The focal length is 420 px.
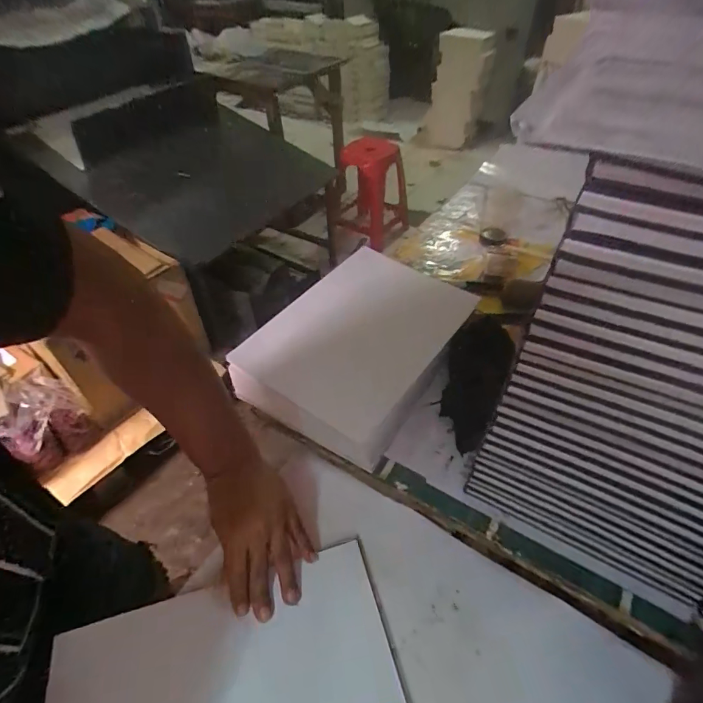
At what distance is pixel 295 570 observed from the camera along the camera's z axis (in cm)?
42.4

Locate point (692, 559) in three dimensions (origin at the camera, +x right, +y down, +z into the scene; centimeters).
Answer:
(27.3, 16.6, 33.9)

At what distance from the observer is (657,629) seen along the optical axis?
368 millimetres

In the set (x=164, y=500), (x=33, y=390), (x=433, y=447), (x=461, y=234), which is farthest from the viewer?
(x=164, y=500)

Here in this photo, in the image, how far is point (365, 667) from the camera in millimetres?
473

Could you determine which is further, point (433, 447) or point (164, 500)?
point (164, 500)

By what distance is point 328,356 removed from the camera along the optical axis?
0.552 metres

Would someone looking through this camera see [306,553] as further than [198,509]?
No

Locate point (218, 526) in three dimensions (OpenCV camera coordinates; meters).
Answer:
(-0.127, 0.167, 0.405)

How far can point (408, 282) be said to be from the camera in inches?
23.62

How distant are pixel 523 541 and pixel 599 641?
0.094m

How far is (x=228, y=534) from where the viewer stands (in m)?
0.400

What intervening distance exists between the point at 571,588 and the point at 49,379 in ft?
4.309

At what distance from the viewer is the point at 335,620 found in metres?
0.497

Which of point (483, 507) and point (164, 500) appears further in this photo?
point (164, 500)

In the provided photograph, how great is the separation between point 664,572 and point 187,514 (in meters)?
1.230

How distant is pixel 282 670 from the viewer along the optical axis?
474 millimetres

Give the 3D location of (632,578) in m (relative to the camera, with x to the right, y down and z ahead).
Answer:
(0.255, 0.206, 0.385)

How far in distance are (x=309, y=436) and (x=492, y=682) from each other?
0.285 metres

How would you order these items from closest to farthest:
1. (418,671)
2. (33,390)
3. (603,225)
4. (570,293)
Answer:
(603,225) → (570,293) → (418,671) → (33,390)

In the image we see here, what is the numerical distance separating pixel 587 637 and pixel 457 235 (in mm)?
657

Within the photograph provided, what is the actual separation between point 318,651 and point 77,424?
1.090 meters

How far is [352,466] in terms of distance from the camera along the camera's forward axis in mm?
483
